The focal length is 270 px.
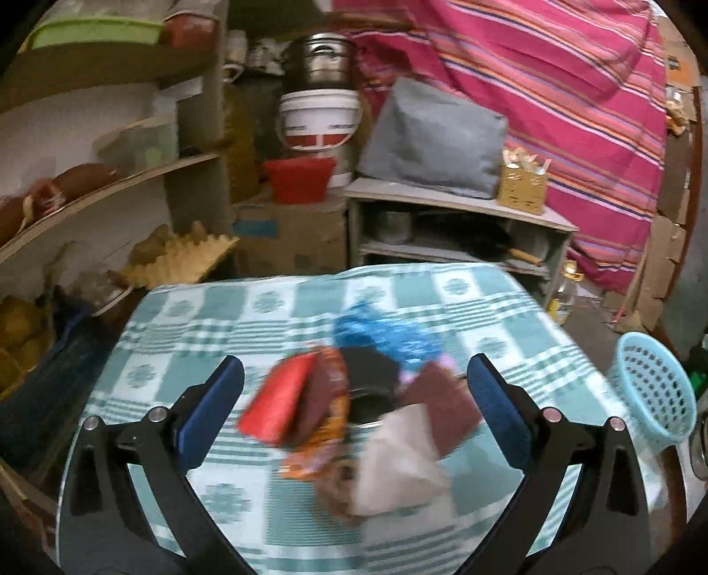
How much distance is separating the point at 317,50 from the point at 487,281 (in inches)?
34.62

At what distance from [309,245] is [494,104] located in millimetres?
914

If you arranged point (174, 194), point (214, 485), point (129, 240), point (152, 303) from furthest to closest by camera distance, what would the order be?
point (174, 194)
point (129, 240)
point (152, 303)
point (214, 485)

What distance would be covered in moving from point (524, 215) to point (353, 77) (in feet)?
2.505

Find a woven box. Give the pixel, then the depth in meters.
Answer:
(522, 193), 0.695 meters

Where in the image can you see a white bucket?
(319, 120)

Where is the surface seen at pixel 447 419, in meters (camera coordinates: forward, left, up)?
(0.200, -0.079, -0.117)

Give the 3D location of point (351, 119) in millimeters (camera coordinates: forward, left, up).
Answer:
(863, 10, 584)

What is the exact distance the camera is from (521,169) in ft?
2.186

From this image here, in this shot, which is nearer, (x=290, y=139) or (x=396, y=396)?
(x=396, y=396)

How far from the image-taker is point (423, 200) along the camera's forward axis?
742 mm

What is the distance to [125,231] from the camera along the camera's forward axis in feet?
1.870

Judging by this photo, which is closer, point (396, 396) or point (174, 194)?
point (396, 396)

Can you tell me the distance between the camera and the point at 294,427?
20.4 centimetres

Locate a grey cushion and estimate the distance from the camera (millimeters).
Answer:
[432, 142], 744 millimeters

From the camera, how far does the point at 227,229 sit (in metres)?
0.748

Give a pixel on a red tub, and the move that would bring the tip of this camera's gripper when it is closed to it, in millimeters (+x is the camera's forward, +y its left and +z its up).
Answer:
(299, 179), offset (607, 156, 327)

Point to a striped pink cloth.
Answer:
[553,89]

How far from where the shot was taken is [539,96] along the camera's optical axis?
2.426 ft

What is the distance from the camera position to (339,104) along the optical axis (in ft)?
2.605

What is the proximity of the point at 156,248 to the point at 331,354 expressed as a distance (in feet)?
2.218

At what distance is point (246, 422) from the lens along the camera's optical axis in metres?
0.189
